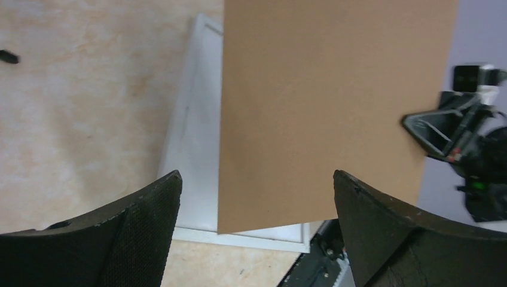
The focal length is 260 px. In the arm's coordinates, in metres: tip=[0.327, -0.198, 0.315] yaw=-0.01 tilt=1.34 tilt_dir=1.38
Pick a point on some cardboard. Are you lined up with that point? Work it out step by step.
Cardboard: at (335, 63)
Where the gripper would land, going straight down: (127, 222)
Offset right in the image ≈ 0.115 m
Offset up in the image ≈ 0.153 m
Image right, in the arm's axes = (cos(yaw), sin(yaw)) = (cos(-0.01), sin(-0.01)) = (1.000, -0.010)
Image up, in the arm's axes = (-sin(yaw), cos(yaw)) = (0.010, 1.000)
Move = offset right × image right + offset up × image up = 0.115 × (1.000, -0.010) + 0.153 × (0.010, 1.000) = (0.117, 0.152) m
Target = tip + move = (0.327, -0.198) + (0.117, 0.152) = (0.444, -0.046) m
Distance to move = √(0.117² + 0.152²) = 0.192 m
Lined up (within 0.02 m)? 0.192 ≥ 0.02, so no
